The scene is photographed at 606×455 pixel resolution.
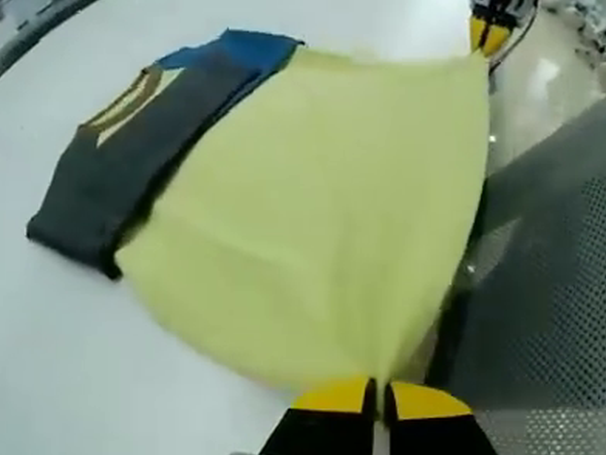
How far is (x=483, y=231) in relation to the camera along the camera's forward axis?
0.784ft

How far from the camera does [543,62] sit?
2.154 metres

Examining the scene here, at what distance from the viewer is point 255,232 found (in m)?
0.240

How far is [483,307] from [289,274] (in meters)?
0.135

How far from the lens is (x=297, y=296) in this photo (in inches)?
8.09

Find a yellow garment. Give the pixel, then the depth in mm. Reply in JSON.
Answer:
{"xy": [323, 205], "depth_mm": 249}

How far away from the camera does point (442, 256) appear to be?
154mm

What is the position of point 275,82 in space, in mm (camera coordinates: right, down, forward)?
(-38, -165, 355)

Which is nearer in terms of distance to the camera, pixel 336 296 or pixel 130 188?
pixel 336 296

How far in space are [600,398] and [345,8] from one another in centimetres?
63.8

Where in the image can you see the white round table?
[22,359]

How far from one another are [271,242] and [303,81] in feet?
0.701

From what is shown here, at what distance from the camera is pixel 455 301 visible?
0.725 ft

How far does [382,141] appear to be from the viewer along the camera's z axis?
0.909 feet

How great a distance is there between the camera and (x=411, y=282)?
0.148 metres

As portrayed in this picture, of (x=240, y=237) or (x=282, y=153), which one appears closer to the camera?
(x=240, y=237)

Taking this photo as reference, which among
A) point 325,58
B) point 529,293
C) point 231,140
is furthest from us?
point 325,58

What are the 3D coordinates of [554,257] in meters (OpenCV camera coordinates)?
(0.156, 0.019, 0.162)

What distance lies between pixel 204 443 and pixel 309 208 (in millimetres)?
183
